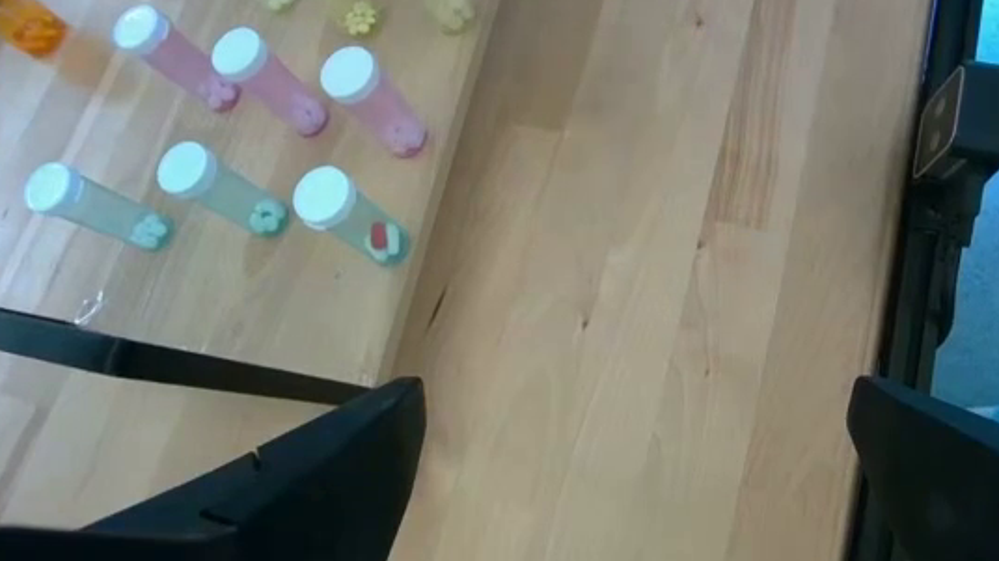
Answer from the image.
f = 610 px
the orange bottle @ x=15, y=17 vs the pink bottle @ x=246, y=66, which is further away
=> the orange bottle
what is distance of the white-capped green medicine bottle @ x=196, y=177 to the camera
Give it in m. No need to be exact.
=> roughly 0.28m
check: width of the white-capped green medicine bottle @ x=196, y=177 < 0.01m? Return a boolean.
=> false
